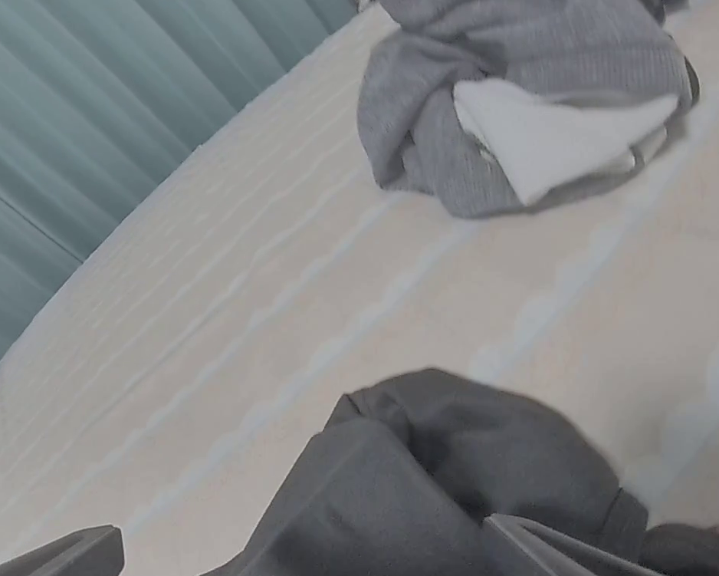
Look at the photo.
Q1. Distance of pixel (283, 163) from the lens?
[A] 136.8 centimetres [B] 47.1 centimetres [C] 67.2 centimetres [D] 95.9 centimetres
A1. [B]

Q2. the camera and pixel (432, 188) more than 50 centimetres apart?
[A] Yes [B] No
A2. [B]

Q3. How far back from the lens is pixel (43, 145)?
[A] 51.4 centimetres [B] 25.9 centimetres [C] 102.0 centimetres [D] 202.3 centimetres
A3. [C]

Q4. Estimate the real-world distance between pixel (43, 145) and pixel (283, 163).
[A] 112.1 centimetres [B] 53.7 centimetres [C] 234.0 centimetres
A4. [A]

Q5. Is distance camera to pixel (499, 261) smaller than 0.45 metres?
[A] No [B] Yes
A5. [B]

